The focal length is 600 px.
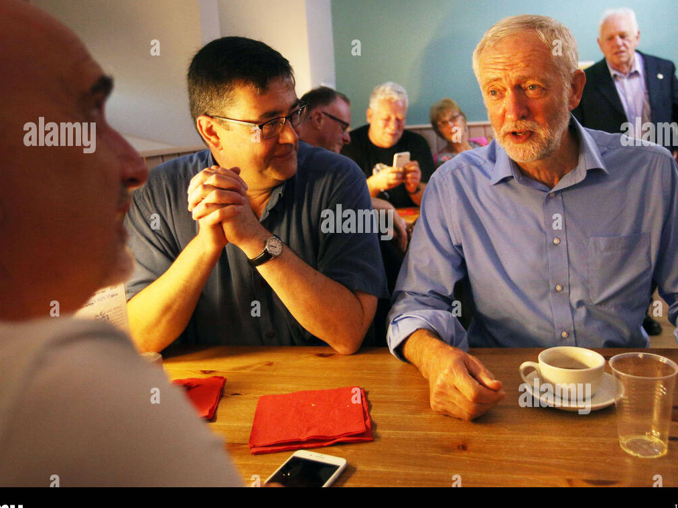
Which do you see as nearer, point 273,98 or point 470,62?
point 273,98

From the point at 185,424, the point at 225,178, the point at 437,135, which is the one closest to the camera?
the point at 185,424

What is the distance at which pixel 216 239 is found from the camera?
4.72 ft

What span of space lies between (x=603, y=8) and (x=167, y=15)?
11.5 ft

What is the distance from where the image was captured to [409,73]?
5.21 metres

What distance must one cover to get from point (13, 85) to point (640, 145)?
5.35ft

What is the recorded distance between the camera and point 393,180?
336 centimetres

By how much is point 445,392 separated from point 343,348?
0.39 meters

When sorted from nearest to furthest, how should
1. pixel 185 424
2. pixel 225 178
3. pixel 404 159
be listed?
pixel 185 424
pixel 225 178
pixel 404 159

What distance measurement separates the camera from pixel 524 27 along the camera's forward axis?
61.7 inches

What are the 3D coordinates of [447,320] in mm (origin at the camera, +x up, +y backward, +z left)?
(-155, -1371, -250)

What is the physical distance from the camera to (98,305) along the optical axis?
1.10m

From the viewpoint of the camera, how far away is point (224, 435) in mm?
1015

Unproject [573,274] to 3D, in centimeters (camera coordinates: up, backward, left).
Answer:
(-5, -154, -61)

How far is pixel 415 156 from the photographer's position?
4398mm

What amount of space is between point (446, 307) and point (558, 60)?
28.9 inches

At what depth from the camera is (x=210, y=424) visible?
3.45 ft

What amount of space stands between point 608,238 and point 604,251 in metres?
0.03

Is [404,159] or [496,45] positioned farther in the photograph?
[404,159]

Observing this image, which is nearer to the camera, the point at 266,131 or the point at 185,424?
the point at 185,424

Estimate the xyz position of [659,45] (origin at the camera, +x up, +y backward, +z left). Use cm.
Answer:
(165, -465, -254)

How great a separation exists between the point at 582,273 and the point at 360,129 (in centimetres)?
326

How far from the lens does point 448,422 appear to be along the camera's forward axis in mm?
1012
